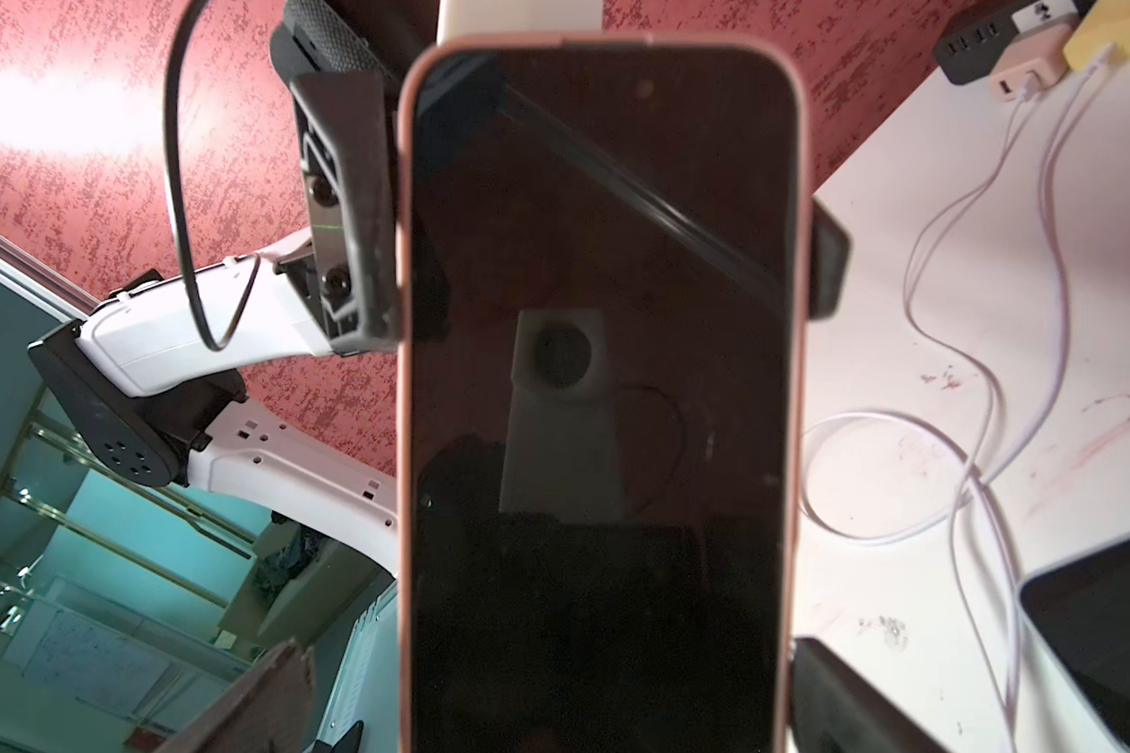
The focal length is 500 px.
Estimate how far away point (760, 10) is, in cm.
54.0
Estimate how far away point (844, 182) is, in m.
0.525
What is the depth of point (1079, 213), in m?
0.305
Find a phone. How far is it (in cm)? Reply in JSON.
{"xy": [668, 138], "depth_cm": 8.2}
